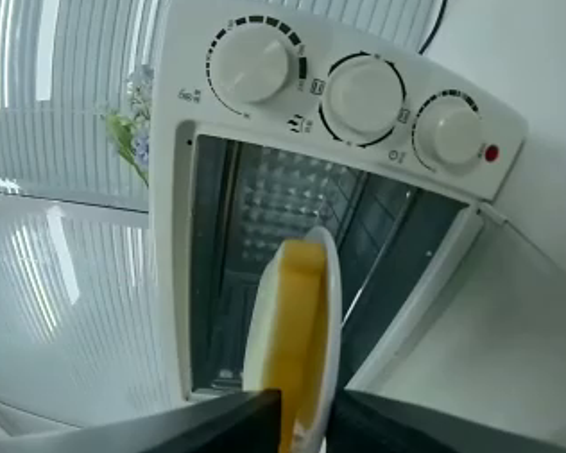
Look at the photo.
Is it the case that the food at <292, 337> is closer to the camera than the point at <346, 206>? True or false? True.
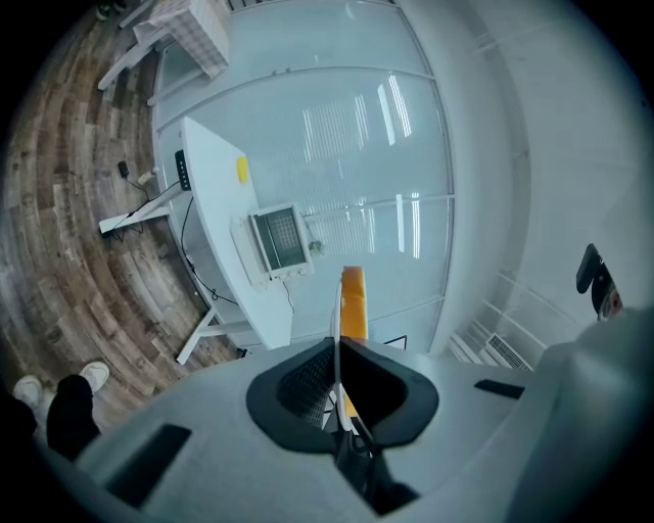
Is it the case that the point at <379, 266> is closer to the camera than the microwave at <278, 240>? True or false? False.
